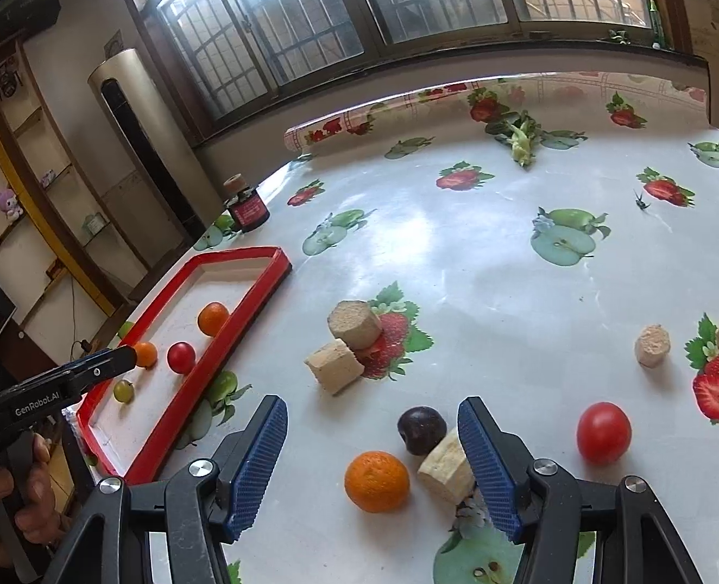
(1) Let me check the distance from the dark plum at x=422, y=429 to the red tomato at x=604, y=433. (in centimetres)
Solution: 9.8
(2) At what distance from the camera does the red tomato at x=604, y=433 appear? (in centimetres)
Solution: 12.0
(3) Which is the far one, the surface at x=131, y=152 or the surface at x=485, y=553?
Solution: surface at x=131, y=152
